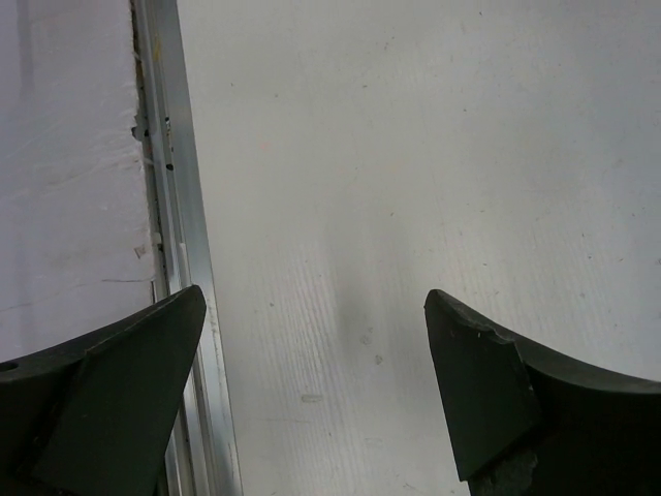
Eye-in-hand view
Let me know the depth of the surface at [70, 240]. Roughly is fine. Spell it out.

thirty-one centimetres

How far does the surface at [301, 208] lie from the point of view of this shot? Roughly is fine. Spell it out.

twenty-eight centimetres

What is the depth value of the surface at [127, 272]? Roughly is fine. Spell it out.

thirty centimetres

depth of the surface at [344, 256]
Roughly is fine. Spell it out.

twenty-seven centimetres

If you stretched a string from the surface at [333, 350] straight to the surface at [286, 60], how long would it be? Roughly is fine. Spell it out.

twenty-one centimetres

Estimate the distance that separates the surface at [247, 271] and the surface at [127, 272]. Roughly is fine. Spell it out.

nine centimetres

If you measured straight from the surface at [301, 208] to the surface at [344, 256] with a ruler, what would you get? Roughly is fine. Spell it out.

five centimetres

